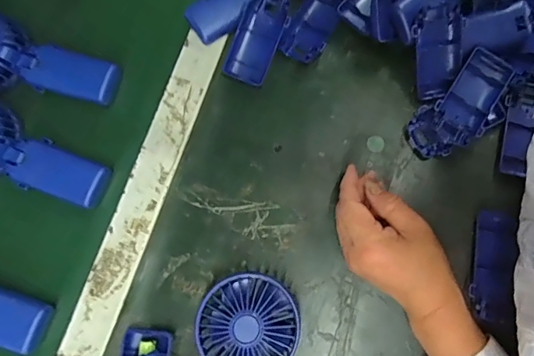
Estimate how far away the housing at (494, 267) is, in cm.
43.8
